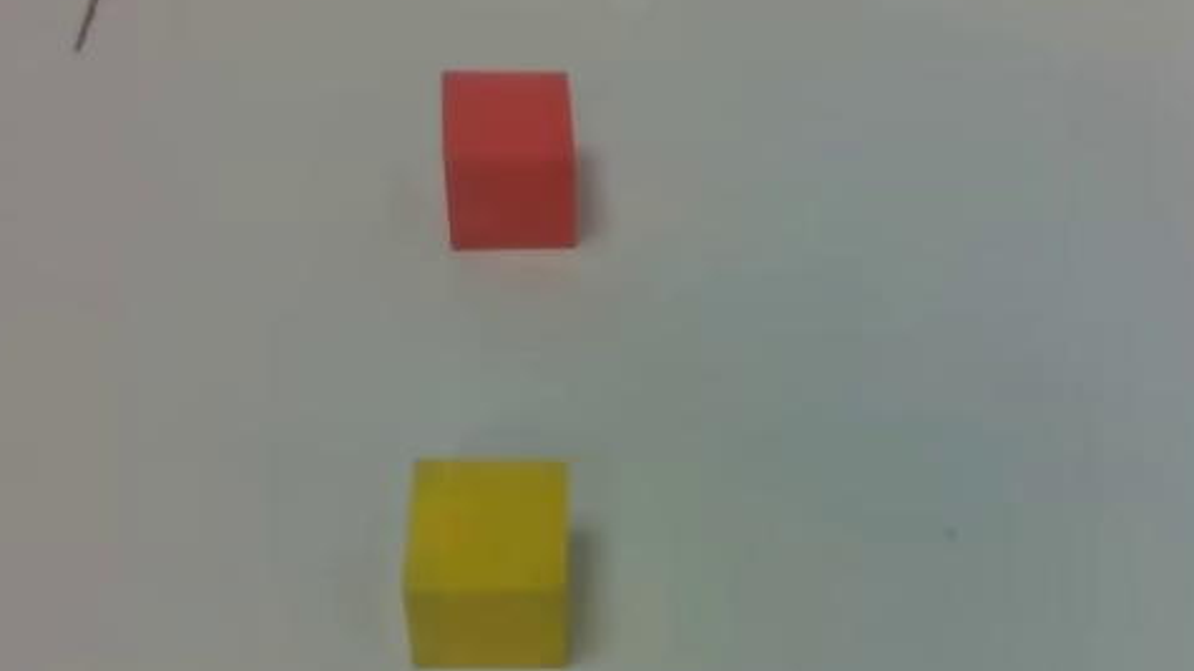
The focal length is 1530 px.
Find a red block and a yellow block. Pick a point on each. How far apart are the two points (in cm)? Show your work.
Red block: at (511, 154), depth ≈ 47.6 cm
Yellow block: at (491, 561), depth ≈ 38.3 cm
Gap across the image ≈ 12.3 cm
Depth gap = 47.6 − 38.3 = 9.3 cm
Total distance = √(gap across the image² + depth gap²) = √(12.3² + 9.3²) = 15.4 cm
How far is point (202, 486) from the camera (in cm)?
43.8
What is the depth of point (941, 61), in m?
0.588
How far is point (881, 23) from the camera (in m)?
0.600
